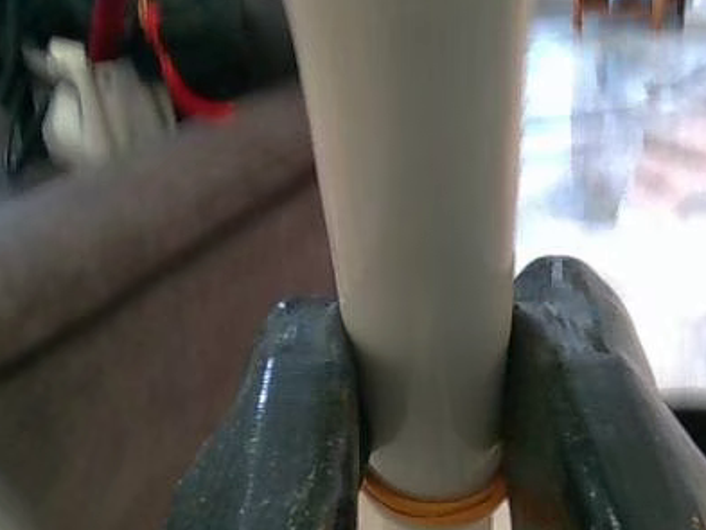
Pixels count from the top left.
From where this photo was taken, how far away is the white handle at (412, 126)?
0.066 m from the camera.

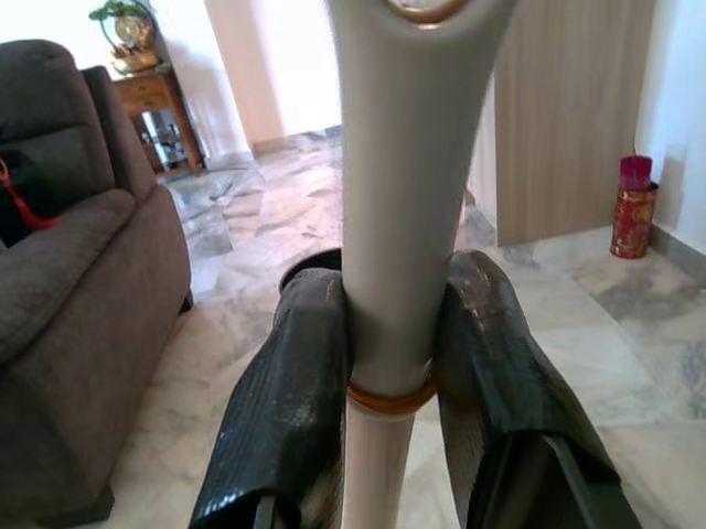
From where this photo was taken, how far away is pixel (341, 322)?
0.079 m from the camera.

